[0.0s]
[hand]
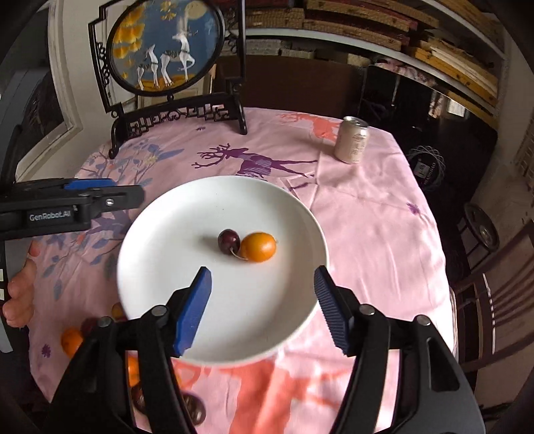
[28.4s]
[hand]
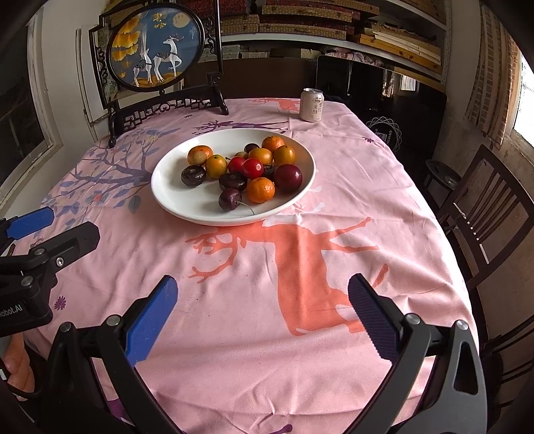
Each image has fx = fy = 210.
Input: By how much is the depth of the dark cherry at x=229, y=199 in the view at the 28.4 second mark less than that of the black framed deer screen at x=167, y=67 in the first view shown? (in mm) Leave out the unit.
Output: 110
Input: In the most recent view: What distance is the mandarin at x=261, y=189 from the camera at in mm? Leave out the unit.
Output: 258
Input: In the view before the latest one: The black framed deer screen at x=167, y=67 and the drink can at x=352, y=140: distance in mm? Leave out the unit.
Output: 467
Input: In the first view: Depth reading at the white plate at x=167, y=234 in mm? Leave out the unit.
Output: 265
